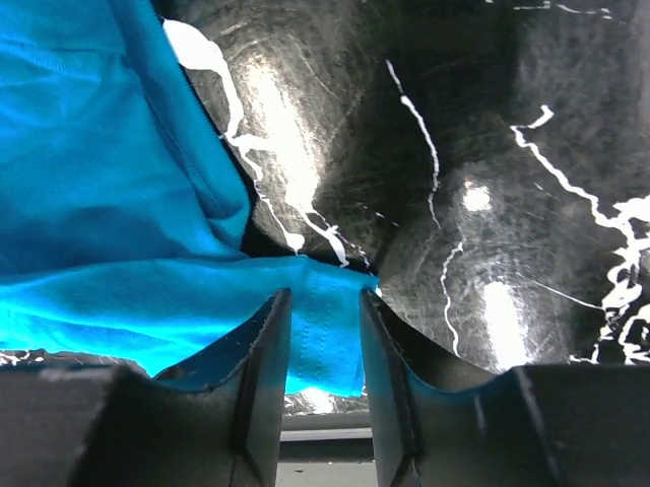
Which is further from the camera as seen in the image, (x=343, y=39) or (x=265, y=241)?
(x=265, y=241)

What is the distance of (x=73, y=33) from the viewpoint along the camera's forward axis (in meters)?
0.105

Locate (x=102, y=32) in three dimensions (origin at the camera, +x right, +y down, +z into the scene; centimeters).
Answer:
(-6.2, -5.8, 10.7)

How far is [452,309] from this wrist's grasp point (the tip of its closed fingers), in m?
0.048

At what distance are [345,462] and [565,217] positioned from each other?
0.181 m

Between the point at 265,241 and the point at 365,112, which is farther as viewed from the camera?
the point at 265,241

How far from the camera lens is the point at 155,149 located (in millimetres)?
123

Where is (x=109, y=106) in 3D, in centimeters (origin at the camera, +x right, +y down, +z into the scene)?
(-6.4, -4.1, 11.5)

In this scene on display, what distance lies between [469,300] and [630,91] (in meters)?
0.079

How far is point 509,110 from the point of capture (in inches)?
4.22

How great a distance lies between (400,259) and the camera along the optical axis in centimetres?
14.1

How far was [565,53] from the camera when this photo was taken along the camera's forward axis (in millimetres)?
98

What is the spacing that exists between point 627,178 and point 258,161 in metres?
0.110

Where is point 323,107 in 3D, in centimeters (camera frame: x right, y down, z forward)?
(-0.2, -4.1, 11.7)

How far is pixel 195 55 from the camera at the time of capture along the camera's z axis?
115 millimetres

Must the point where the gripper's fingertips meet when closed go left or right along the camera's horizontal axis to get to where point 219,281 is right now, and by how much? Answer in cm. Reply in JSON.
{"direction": "left", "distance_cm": 3.6}

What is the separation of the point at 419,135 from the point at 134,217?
0.094m

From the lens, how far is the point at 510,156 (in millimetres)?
114

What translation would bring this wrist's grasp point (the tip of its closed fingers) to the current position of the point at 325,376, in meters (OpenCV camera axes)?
(0.000, 0.032, 0.008)

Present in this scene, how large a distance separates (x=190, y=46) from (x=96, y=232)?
0.066m

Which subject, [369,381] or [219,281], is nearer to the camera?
[369,381]

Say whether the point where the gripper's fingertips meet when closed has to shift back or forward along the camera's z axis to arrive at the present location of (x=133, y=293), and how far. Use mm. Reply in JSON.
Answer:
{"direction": "back", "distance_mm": 19}

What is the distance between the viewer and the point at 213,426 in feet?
0.174

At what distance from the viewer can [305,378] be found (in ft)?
0.512
